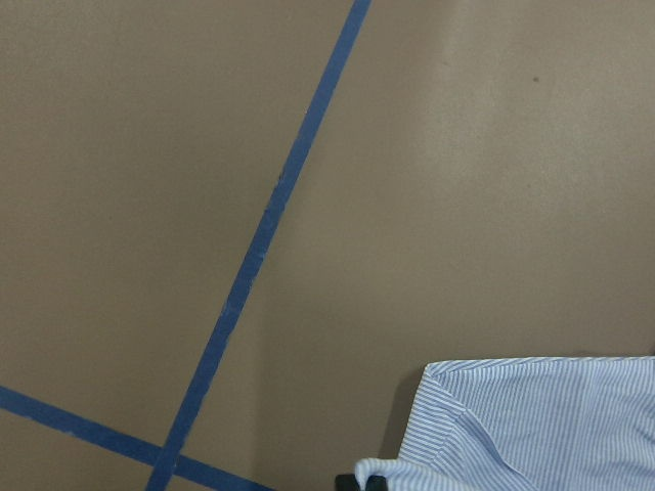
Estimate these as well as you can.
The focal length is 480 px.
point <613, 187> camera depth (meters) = 0.29
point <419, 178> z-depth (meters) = 0.28
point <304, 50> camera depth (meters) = 0.29
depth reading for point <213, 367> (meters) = 0.25
